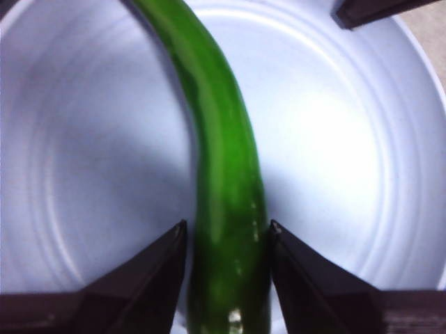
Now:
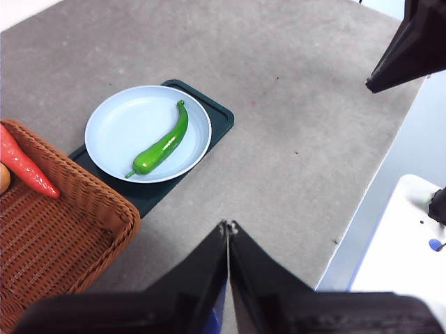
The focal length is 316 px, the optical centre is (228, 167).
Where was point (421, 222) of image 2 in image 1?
out of view
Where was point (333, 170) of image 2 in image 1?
out of view
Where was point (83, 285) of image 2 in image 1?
out of view
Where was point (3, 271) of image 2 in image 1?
out of view
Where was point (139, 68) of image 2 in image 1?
out of view
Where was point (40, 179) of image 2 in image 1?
out of view
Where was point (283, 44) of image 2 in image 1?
out of view
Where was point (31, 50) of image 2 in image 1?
out of view
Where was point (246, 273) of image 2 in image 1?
on the gripper
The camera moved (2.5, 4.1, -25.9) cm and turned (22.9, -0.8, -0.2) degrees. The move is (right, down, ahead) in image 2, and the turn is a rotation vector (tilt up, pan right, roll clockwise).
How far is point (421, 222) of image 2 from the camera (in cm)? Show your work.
Match in image 1: out of view, so can't triangulate
Estimated depth ≈ 48.5 cm
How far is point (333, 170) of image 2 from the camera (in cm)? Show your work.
Match in image 1: out of view, so can't triangulate
Estimated depth ≈ 53.3 cm
